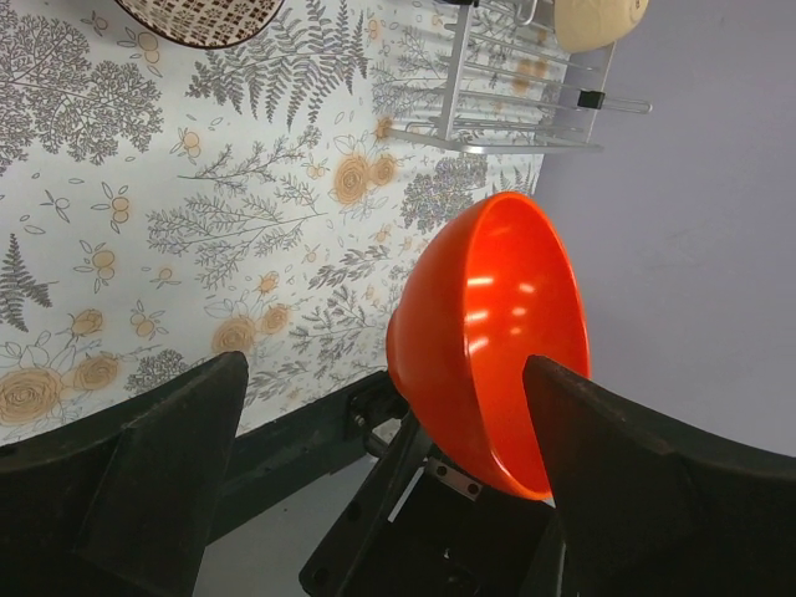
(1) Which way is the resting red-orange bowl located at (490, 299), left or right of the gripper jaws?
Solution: right
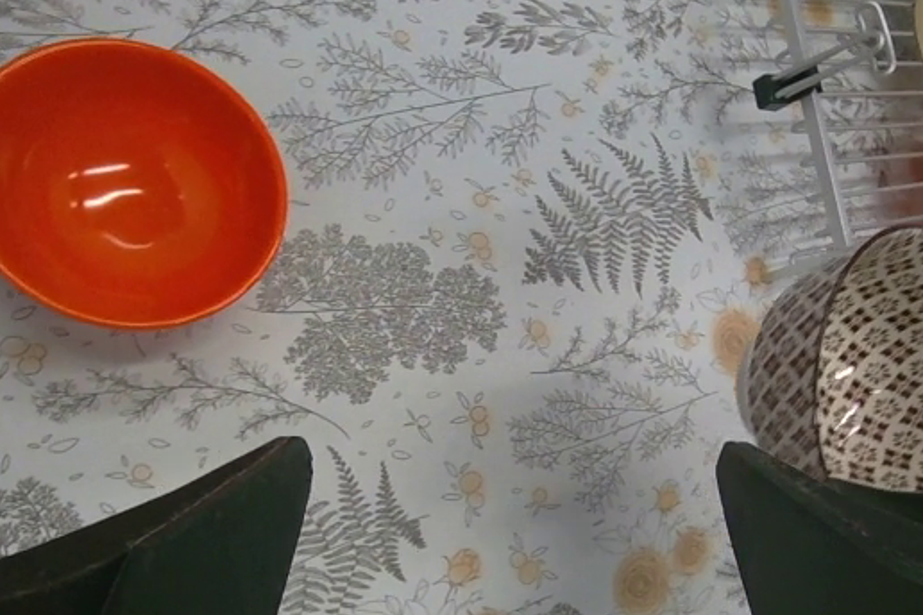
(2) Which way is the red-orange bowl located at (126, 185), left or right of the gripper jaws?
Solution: left
